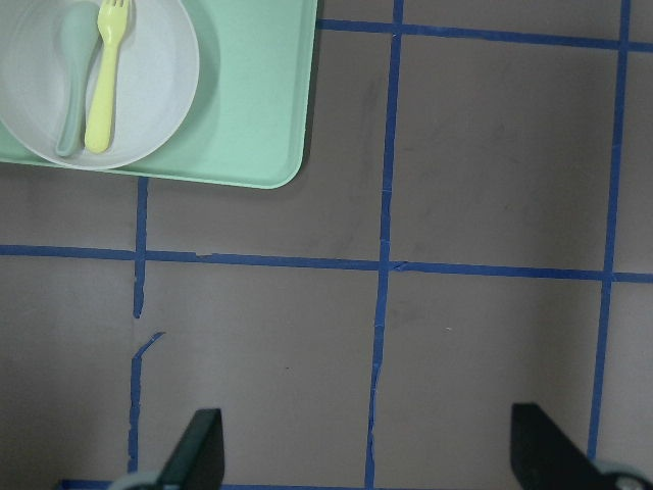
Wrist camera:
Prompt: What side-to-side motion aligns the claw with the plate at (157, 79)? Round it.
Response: left 18 cm

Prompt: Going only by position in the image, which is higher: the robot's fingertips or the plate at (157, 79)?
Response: the plate at (157, 79)

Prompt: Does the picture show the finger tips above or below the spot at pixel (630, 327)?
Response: below

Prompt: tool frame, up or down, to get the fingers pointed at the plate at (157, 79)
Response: up

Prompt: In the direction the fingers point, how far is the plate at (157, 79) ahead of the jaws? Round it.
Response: 32 cm

